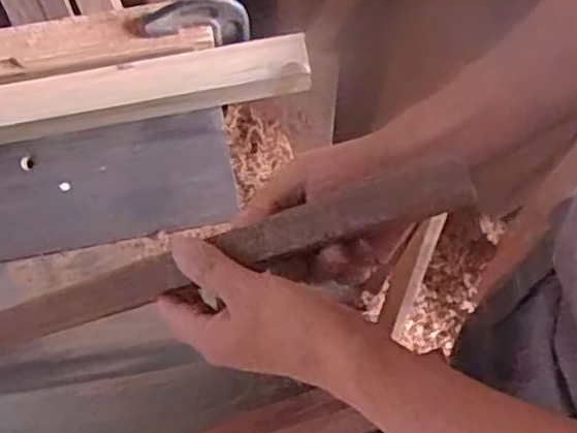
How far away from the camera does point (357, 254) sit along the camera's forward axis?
0.458 meters

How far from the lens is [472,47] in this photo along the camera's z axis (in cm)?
116.3

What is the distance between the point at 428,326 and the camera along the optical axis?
130.9 cm

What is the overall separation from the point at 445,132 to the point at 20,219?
15.48 inches

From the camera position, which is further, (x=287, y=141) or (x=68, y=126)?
(x=287, y=141)

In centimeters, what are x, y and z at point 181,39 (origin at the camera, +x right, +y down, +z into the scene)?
(-10.2, -16.6, 67.1)

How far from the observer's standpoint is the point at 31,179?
0.649 meters

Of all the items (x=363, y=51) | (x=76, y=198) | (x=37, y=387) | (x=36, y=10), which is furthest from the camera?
(x=363, y=51)

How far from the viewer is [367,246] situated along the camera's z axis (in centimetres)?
45.8

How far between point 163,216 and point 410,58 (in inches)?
25.38

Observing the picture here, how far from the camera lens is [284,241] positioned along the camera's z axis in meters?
0.439

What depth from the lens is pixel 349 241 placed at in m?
0.450

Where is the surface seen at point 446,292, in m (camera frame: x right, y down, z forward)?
(0.292, 0.144, 1.292)

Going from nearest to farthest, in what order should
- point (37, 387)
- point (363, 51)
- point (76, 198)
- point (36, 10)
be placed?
point (37, 387), point (76, 198), point (36, 10), point (363, 51)

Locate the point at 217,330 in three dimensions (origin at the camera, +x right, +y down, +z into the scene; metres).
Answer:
(-0.045, 0.072, 0.428)

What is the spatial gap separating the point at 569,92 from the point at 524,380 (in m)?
0.268

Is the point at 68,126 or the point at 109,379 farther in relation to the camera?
the point at 68,126

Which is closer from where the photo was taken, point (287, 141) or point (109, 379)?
point (109, 379)

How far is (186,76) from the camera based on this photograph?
25.90 inches

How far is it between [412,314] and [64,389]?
85.5 centimetres

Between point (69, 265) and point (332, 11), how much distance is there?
24.59 inches

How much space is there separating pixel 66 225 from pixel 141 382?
16.5 cm

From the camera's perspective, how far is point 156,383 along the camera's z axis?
569 mm
